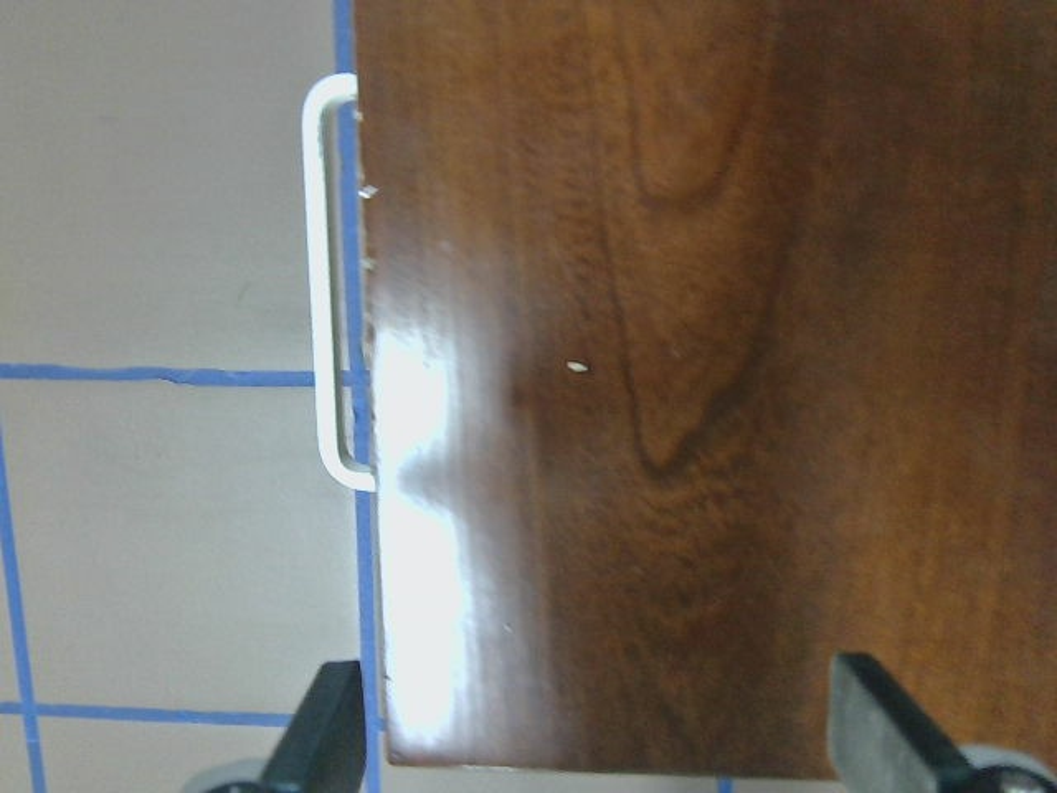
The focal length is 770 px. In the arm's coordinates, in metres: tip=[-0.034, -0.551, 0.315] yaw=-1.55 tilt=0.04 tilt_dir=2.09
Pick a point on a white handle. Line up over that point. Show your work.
White handle: pixel (336, 90)
Spot straight below the gripper: (581, 522)
Error right in the image ≈ -0.092 m
Error up in the image ≈ 0.161 m
Image right, in the arm's axes = (cos(yaw), sin(yaw)) = (cos(-1.55), sin(-1.55)) = (0.021, -1.000)
Image up, in the arm's axes = (-sin(yaw), cos(yaw)) = (1.000, 0.021)
Move = error right × image right + error up × image up = -0.092 × (0.021, -1.000) + 0.161 × (1.000, 0.021) = (0.159, 0.095) m
Goal = tip + move = (-0.034, -0.551) + (0.159, 0.095) = (0.125, -0.456) m
Distance to move = √(0.159² + 0.095²) = 0.185 m
Lined up already (within 0.02 m)? 0.185 ≥ 0.02, so no
